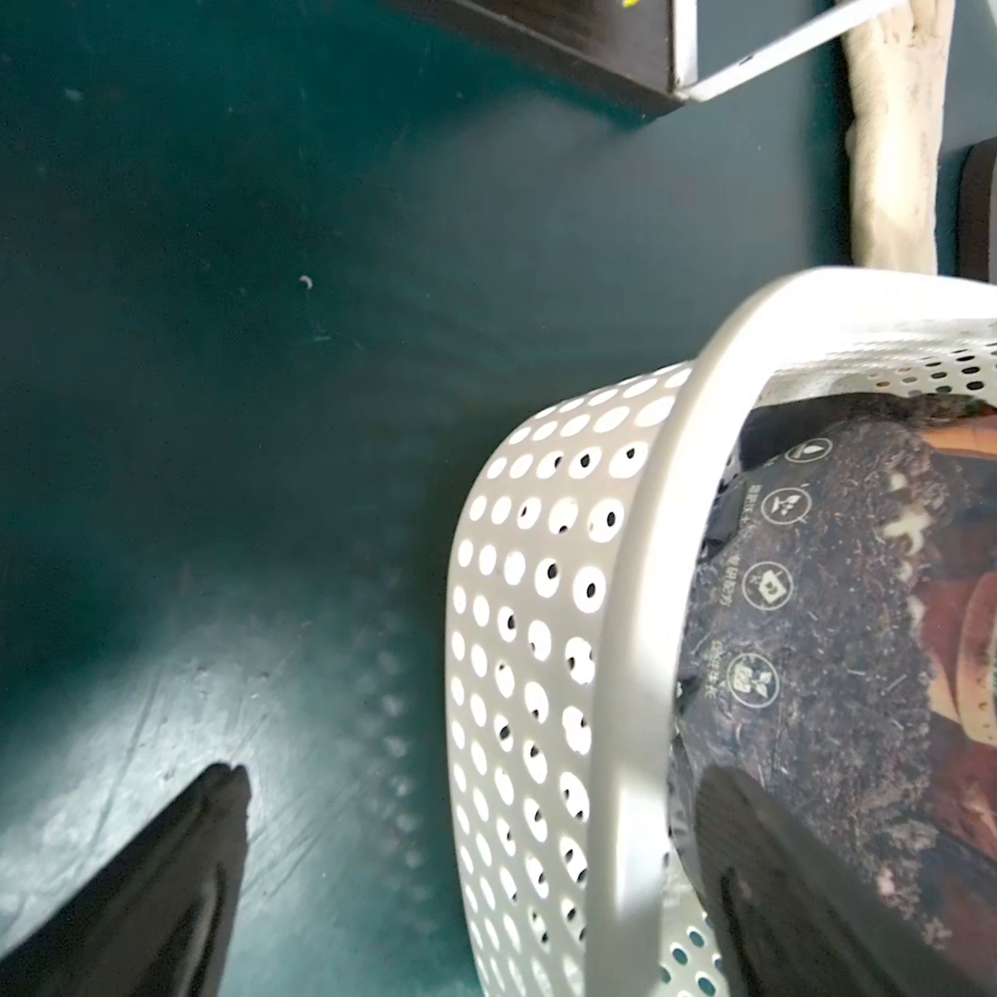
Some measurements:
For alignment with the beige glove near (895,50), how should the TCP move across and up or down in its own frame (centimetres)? Right 21.0 cm / up 14.4 cm
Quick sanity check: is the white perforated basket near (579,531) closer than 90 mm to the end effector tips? Yes
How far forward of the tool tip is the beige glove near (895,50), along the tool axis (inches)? 10.9 in
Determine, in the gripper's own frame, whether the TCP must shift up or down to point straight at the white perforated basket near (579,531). Up
